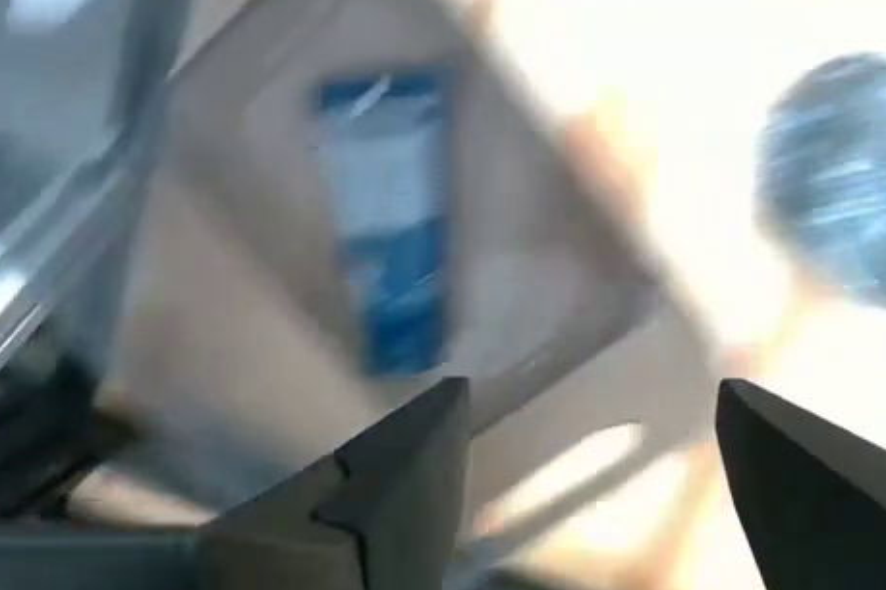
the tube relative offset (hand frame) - left: 2.4 inches, up: 0.2 inches and forward: 4.6 inches
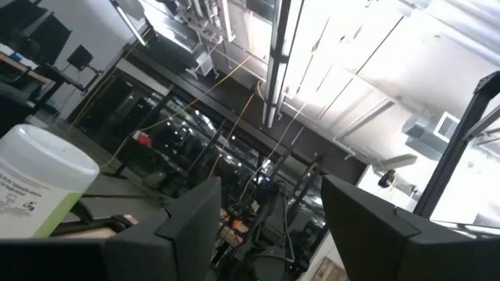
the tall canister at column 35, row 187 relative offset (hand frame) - left: 9.9 inches, down: 3.4 inches and forward: 5.8 inches
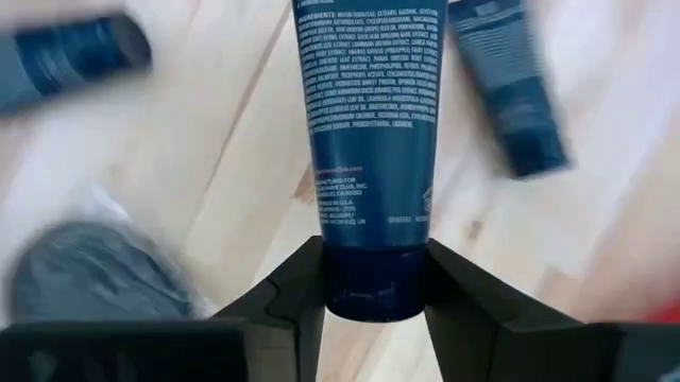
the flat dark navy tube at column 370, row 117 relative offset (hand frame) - left: 0.1 inches, up: 1.7 inches and back: 0.6 inches
